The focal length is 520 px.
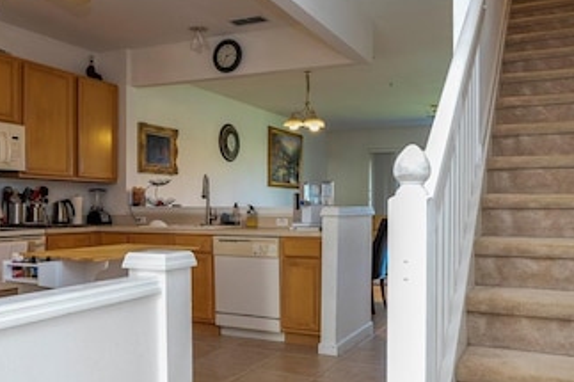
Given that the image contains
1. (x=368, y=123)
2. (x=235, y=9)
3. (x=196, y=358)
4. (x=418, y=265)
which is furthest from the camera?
(x=368, y=123)

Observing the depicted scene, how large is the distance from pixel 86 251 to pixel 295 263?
1.67 m

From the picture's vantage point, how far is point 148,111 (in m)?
5.60

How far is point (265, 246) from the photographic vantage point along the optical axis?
13.3 ft

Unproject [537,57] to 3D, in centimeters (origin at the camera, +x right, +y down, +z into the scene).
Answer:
(162, -86, 346)

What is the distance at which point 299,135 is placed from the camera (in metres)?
9.20

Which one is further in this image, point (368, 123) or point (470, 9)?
point (368, 123)

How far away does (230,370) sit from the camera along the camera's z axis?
334 cm

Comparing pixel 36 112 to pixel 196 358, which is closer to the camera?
pixel 196 358

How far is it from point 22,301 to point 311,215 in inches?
112

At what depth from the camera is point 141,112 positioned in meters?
5.50

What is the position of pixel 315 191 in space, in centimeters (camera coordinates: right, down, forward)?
(24, 1, 457)

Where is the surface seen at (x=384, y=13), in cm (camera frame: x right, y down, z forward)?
(81, -147, 442)

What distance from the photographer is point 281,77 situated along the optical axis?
5.99m

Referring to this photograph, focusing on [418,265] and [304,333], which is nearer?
[418,265]

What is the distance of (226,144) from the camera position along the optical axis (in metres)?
7.10

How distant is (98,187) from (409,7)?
11.2ft

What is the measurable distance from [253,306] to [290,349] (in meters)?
0.47

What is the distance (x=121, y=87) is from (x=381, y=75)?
2965 mm

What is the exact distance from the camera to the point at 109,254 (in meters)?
2.57

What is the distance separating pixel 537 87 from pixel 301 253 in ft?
6.26

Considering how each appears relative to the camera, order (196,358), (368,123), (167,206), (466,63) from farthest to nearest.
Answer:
1. (368,123)
2. (167,206)
3. (196,358)
4. (466,63)

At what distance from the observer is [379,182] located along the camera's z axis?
10111 millimetres
